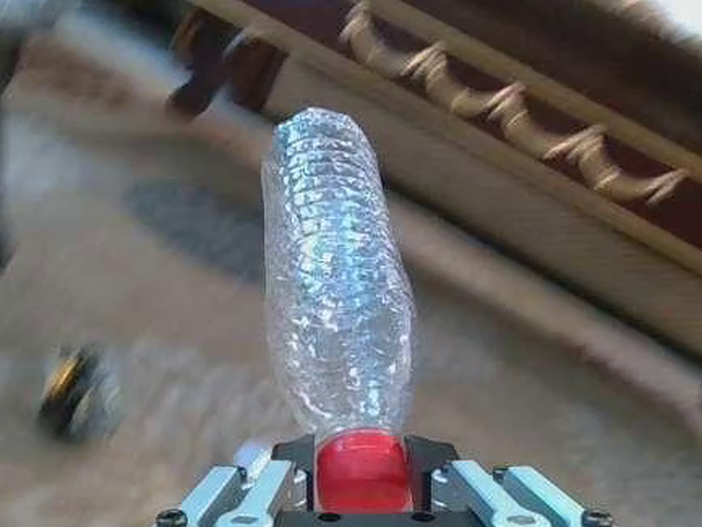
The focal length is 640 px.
- I'd like to know the distance between the table @ (597,128) and pixel (569,158).
- 4.5 centimetres.
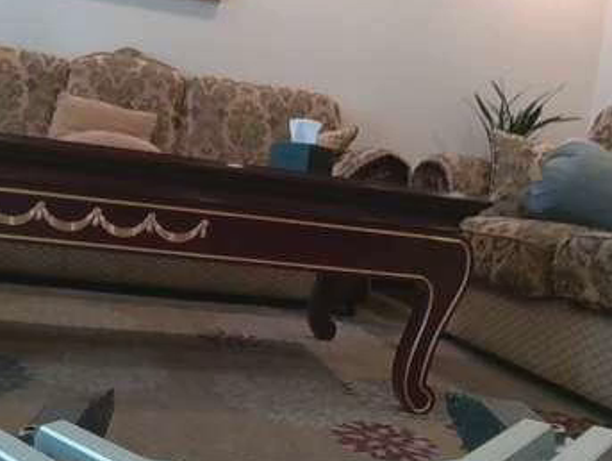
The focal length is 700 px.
- I'd like to know the distance between the table @ (81,213) and pixel (411,111).
- 276.5 centimetres.
